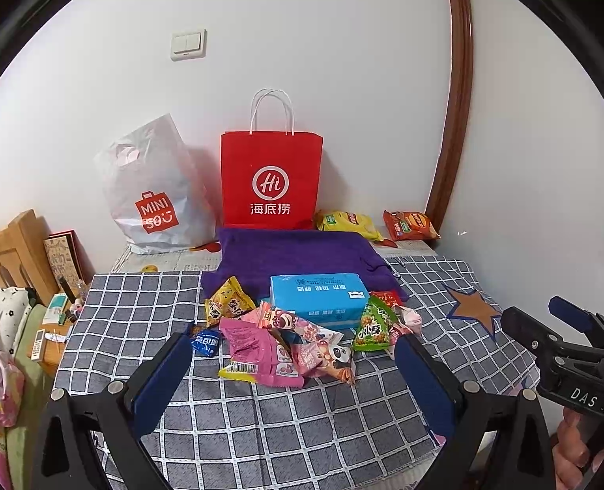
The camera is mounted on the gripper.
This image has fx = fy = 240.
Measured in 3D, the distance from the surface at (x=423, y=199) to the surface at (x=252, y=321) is 73 cm.
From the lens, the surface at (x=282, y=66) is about 49 cm away.
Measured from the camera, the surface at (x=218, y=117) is 53 cm away.
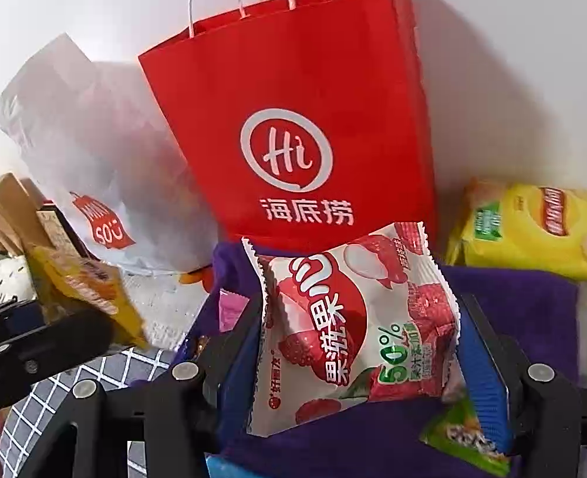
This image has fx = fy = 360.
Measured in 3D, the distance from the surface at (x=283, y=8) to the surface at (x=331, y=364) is 31 cm.
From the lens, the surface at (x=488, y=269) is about 29 cm away.
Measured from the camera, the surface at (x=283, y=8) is 28 cm away.
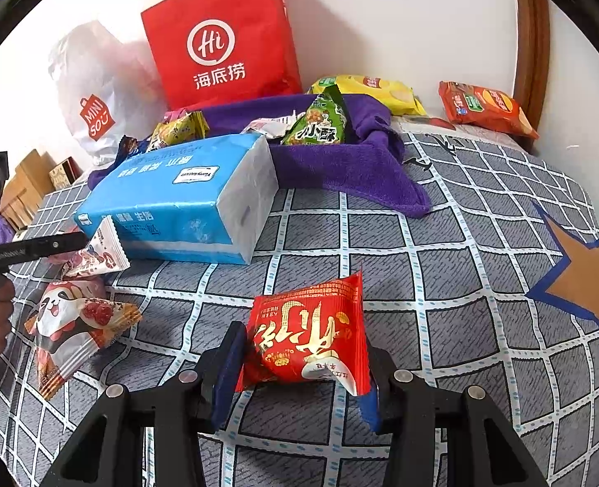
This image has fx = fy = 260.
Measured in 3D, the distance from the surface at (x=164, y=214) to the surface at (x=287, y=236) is 8 cm.
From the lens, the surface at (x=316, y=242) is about 17 cm away.
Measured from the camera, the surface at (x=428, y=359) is 10 cm away.
